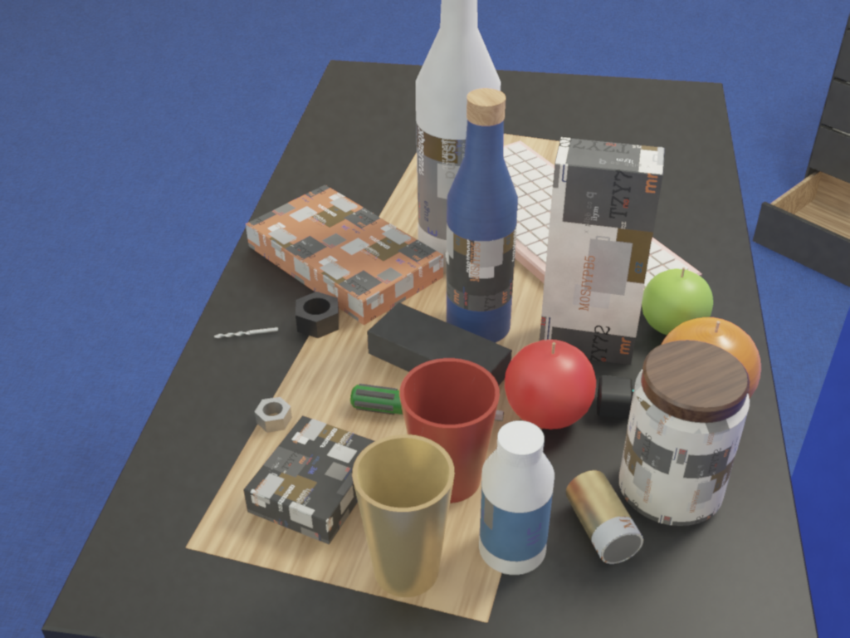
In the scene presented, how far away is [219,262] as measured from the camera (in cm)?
233.7

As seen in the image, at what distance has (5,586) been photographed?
1649 mm

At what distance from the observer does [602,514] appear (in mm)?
710

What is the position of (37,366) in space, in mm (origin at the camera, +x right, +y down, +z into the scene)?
(-804, 99, 2063)

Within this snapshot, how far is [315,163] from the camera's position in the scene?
1.147m

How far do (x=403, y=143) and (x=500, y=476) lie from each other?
613mm

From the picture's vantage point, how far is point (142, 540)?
735 millimetres

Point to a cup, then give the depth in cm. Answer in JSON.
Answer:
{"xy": [404, 530], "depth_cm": 63.5}

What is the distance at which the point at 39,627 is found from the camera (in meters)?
1.588

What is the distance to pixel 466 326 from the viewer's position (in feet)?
2.910

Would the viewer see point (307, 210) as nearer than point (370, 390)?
No

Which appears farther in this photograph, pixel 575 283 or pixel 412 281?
pixel 412 281

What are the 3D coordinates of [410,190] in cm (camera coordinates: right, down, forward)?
(-1.6, -14.2, 109.9)

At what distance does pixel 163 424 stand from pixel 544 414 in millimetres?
315

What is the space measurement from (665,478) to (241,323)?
421 millimetres

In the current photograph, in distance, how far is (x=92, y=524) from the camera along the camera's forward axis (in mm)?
1746

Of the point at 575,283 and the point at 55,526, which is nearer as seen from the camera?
the point at 575,283

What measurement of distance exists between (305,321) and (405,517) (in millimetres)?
317
